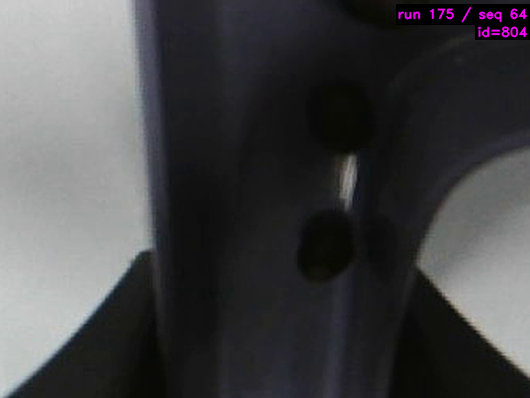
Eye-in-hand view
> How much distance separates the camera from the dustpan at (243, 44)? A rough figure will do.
12 centimetres
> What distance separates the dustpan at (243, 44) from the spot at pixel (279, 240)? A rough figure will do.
3 centimetres
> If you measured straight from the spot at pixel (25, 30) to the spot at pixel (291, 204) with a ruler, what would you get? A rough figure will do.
4 centimetres
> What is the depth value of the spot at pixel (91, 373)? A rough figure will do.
9 centimetres
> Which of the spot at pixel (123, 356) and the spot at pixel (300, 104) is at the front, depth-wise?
The spot at pixel (123, 356)
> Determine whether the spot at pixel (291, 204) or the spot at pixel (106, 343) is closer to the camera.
The spot at pixel (106, 343)
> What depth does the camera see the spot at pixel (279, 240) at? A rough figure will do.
13 centimetres
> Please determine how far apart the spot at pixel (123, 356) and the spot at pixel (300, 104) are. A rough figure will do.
5 centimetres
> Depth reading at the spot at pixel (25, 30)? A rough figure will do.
13 centimetres
